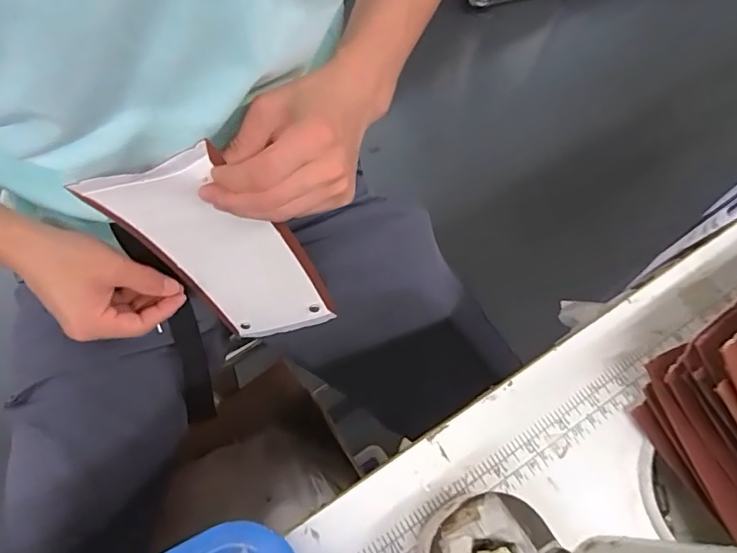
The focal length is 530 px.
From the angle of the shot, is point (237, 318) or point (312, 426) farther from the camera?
point (312, 426)

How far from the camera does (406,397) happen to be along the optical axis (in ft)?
1.726

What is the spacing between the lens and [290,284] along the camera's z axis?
490 mm

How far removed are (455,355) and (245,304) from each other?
0.672 ft

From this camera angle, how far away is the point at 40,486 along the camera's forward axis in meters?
0.422

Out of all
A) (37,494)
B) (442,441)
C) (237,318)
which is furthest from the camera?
(237,318)

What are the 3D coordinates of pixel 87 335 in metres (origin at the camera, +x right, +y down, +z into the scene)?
(-0.217, 0.046, 0.396)

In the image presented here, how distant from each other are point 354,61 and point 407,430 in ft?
1.109

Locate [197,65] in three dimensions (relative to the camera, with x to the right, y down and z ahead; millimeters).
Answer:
(-98, -120, 298)

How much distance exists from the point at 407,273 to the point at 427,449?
0.230 m

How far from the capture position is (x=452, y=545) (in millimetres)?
279

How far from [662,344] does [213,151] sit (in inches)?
12.75

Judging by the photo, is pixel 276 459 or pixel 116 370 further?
pixel 276 459

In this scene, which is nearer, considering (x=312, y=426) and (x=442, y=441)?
(x=442, y=441)

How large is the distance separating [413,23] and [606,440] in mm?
317

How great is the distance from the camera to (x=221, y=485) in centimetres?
78.9

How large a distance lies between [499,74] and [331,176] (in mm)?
1383

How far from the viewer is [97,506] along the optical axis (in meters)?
0.423

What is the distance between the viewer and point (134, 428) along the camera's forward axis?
468 millimetres

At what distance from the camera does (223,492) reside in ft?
2.574

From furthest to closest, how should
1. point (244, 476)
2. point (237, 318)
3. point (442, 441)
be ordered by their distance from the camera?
point (244, 476) > point (237, 318) > point (442, 441)

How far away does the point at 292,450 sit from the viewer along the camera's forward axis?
811 mm

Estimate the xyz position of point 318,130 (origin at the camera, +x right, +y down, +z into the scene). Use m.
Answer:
(-0.032, -0.091, 0.331)
